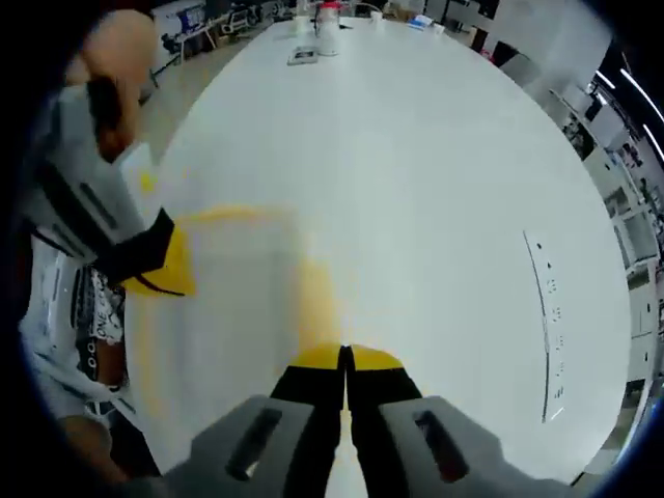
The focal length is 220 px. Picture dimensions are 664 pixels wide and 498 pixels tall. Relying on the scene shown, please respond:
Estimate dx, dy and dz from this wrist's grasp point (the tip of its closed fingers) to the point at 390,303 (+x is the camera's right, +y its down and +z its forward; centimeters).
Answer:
(3.1, -0.6, 7.1)

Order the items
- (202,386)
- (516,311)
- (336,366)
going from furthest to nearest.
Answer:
(516,311)
(202,386)
(336,366)

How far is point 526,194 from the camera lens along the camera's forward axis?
26.4cm

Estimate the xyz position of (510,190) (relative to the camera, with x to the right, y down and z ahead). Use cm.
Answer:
(26.1, -9.6, 26.2)

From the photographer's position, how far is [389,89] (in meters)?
0.34

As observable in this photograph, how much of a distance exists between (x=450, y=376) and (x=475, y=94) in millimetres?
614

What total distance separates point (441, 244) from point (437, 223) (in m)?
0.03

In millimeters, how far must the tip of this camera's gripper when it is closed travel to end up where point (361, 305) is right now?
70

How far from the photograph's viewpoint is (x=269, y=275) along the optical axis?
0.20 metres

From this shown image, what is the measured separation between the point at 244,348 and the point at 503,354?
27.6 centimetres

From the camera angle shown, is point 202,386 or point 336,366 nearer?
point 336,366

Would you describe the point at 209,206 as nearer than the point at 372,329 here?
No

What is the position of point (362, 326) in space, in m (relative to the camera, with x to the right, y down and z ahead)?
(0.016, 0.068, 0.190)

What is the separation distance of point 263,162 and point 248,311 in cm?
18.5

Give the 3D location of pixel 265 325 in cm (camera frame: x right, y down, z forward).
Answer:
(-7.4, 6.9, 18.6)

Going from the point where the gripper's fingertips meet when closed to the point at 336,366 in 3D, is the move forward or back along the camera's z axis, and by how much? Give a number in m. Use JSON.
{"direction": "back", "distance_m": 0.039}

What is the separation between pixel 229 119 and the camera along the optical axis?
0.960ft

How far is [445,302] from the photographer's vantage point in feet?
0.66

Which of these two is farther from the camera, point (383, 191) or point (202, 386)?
point (383, 191)

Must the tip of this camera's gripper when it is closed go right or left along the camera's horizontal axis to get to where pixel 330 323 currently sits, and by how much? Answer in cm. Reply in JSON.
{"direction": "left", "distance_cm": 2.4}

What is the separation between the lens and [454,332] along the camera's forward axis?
0.19 meters

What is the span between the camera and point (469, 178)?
261 mm

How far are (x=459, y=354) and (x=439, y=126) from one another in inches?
13.39

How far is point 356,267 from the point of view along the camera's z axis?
21.0cm

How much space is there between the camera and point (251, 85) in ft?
1.12

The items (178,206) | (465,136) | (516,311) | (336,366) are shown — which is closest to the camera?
(336,366)
